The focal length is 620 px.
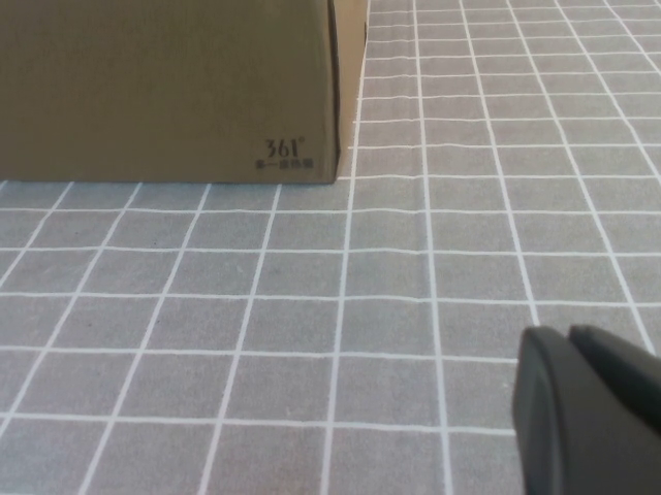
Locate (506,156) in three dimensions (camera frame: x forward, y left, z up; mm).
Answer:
(424, -126, 67)

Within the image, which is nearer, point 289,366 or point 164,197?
point 289,366

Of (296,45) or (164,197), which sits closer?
(296,45)

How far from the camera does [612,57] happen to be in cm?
53.1

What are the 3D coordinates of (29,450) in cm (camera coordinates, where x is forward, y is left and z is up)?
(26.6, 12.4, -8.3)

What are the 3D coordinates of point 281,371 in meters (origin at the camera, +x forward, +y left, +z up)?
(0.291, 0.019, -0.055)

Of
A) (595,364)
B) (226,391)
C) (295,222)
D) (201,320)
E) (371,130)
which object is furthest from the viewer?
(371,130)

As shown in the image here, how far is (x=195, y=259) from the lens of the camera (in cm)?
35.8

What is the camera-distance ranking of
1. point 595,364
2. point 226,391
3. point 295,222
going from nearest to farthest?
point 595,364
point 226,391
point 295,222

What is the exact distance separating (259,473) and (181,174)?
229 mm

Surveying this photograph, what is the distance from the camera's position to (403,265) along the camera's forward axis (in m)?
0.344

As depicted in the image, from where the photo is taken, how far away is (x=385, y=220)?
0.377 metres

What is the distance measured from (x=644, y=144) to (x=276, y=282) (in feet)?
0.896

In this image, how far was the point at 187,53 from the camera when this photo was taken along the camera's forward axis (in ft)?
1.173

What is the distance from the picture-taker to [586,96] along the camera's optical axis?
48.1 centimetres

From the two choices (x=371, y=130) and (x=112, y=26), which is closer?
(x=112, y=26)

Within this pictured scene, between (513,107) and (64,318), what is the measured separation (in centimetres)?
34.9

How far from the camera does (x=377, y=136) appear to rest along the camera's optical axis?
17.92 inches

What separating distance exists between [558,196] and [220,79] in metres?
0.217

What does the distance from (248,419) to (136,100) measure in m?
0.216

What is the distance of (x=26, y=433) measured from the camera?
0.896ft

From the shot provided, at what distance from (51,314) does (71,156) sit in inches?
5.20

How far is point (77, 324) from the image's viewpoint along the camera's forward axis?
1.060 ft
